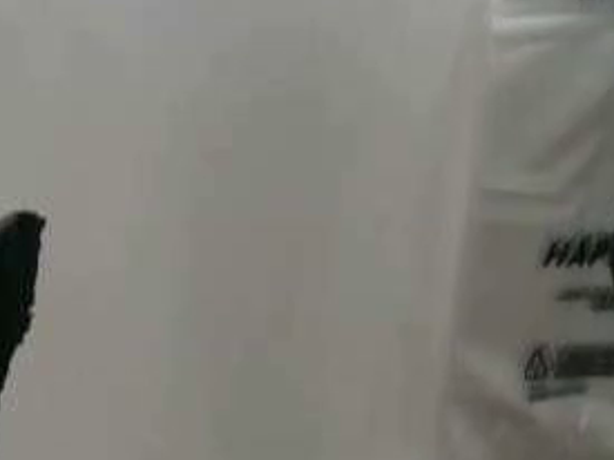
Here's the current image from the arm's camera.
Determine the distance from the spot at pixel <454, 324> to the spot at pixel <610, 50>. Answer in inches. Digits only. 5.8
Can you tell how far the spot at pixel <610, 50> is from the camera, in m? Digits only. 0.406
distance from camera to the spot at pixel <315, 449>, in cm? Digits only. 52.4
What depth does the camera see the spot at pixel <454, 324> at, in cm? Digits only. 45.8
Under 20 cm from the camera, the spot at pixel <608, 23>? no
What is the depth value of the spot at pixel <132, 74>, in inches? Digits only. 17.7
